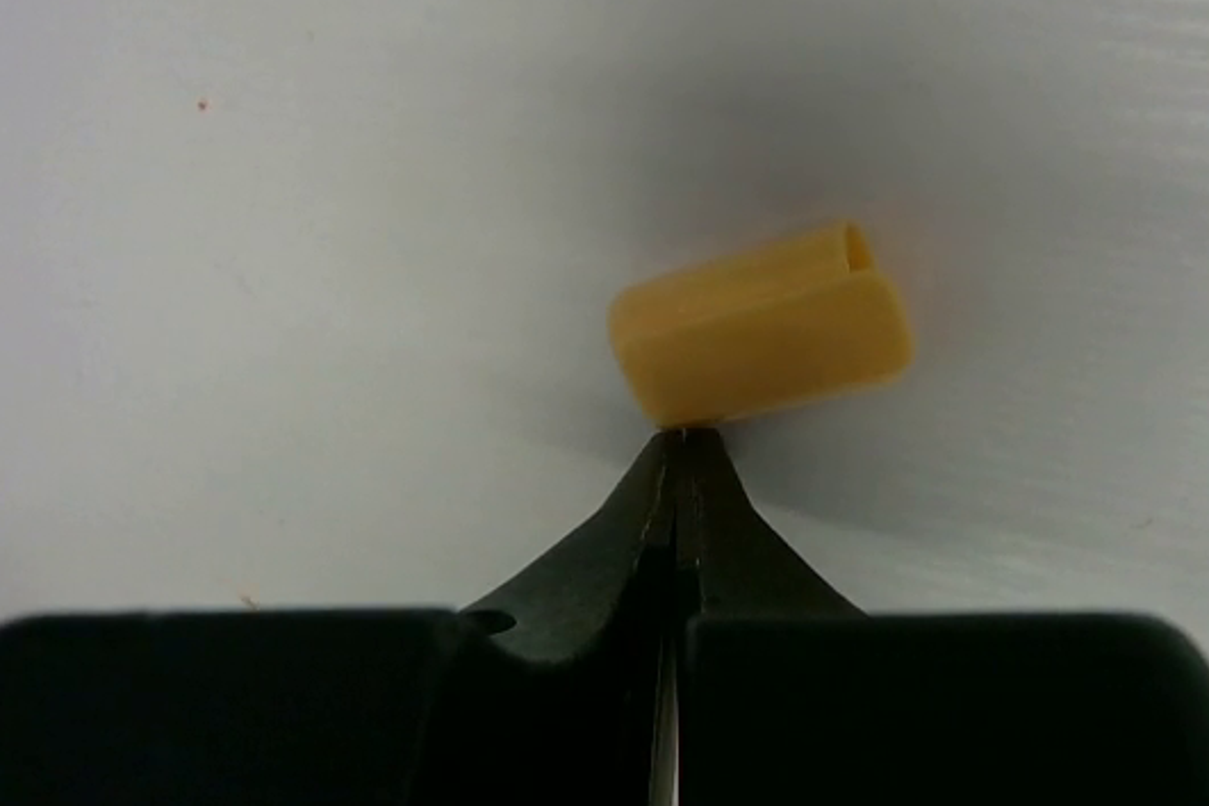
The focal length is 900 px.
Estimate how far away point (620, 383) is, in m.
0.15
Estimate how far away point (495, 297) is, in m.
0.15
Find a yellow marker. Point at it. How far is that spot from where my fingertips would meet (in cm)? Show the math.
Where the fingertips would meet: pixel (687, 451), depth ≈ 14.9 cm
Yellow marker: pixel (788, 322), depth ≈ 12.4 cm
Forward = object depth - fingertip depth = 12.4 - 14.9 = -2.5 cm
Right of the fingertips ≈ 1.5 cm
Down from the fingertips ≈ -2.1 cm
Total distance = √(forward² + right² + down²) = √((-2.5)² + 1.5² + (-2.1)²) = 3.6 cm
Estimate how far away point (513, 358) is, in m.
0.16
